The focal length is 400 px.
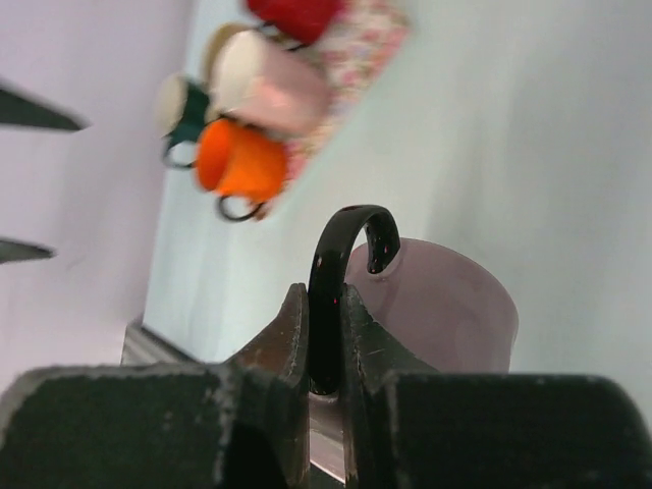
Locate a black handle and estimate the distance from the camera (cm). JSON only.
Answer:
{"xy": [341, 265], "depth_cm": 12.6}

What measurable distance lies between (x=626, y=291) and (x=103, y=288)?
32.89 inches

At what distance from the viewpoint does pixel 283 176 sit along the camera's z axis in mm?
502

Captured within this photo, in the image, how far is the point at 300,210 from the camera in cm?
48.3

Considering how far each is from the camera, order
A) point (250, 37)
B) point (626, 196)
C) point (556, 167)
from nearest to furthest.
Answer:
1. point (626, 196)
2. point (556, 167)
3. point (250, 37)

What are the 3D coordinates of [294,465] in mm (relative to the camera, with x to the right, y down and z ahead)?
(-6, 34, 62)

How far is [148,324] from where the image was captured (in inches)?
30.13

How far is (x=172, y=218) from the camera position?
73.7 cm

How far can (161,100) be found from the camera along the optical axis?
21.15 inches

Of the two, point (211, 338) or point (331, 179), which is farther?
point (211, 338)

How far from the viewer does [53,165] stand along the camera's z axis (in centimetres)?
70.0

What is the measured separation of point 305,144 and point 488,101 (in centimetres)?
22.7

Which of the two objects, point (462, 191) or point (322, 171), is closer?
point (462, 191)

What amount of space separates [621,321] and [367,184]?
0.807 feet

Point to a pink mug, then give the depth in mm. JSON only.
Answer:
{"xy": [273, 91], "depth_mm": 390}

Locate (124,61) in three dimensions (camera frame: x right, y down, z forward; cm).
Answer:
(-39.4, -35.5, 75.5)

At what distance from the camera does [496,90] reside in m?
0.324

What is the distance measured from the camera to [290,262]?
0.485 metres

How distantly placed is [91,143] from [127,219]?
157 millimetres
